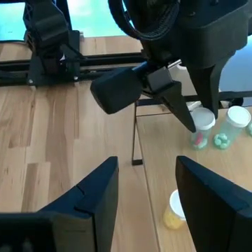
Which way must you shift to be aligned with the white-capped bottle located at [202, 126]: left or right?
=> That's right.
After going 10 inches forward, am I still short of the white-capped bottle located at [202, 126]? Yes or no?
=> No.
